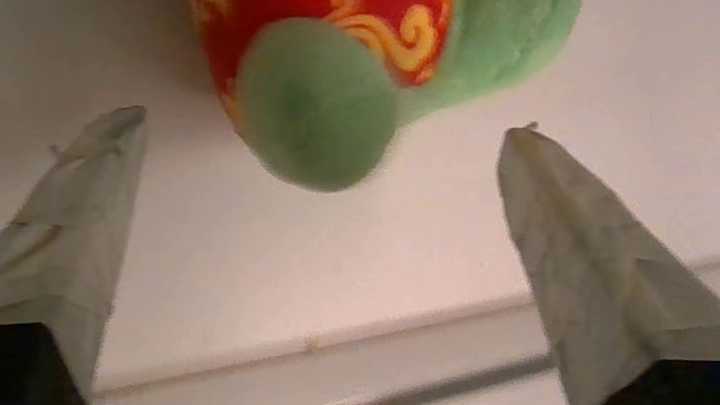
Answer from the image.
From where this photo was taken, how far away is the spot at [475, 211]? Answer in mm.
277 millimetres, roughly.

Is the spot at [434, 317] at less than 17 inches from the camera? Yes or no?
Yes

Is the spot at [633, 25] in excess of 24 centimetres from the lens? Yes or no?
Yes

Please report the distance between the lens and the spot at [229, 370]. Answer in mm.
I'd estimate 224 millimetres.

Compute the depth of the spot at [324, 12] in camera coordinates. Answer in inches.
6.3 inches, roughly.

